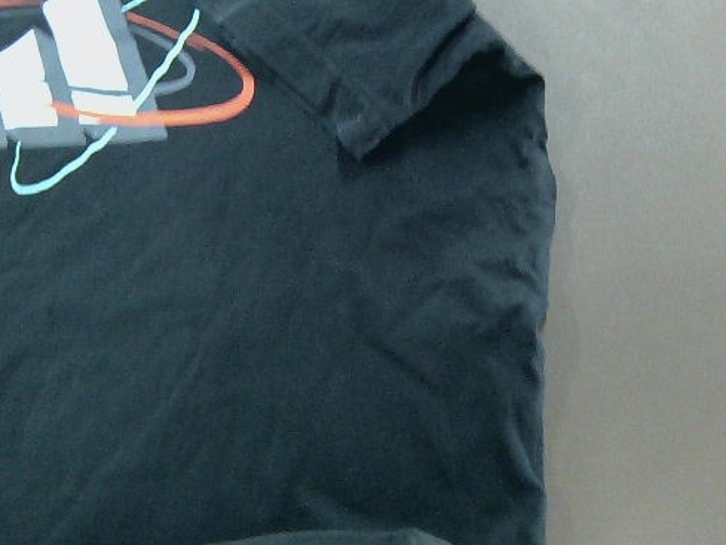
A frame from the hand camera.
Checking: how far is the spot at pixel (201, 177) from my camera right now?
The depth is 38.4 cm.

Checking: how far is the spot at pixel (285, 72) from my camera right now?
The depth is 38.9 cm.

Checking: how far is the spot at pixel (287, 77) from my camera right now?
The depth is 38.9 cm.

Checking: how far is the spot at pixel (460, 40) from my camera right now?
The depth is 37.0 cm.

Checking: how far is the spot at pixel (61, 259) from my camera right now?
The depth is 38.5 cm.

Checking: how far is the spot at pixel (319, 205) from my camera right now?
The depth is 36.8 cm.

Checking: how far is the spot at pixel (460, 40) from the spot at pixel (201, 177)?
Somewhere around 16.1 cm.

Work out how far the spot at pixel (98, 48) is from the camera's viewpoint.
The depth is 41.5 cm.

